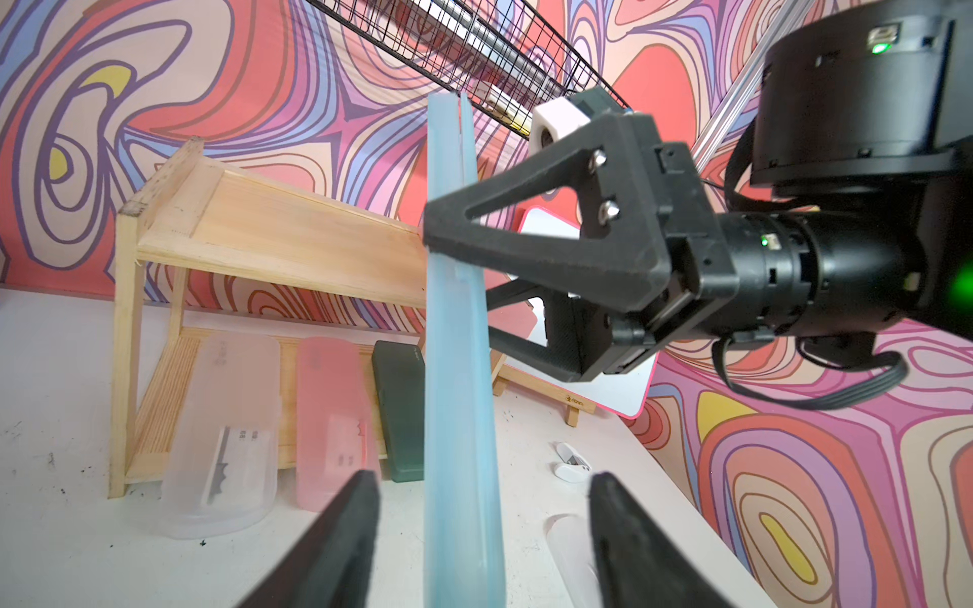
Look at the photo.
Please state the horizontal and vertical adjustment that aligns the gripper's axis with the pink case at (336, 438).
157 mm left, 190 mm down
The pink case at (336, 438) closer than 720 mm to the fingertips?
Yes
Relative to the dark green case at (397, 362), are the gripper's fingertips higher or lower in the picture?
Lower
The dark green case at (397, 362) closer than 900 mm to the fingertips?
Yes
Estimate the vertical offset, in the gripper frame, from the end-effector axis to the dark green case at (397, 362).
200 mm down
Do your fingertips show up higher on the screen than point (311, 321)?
No
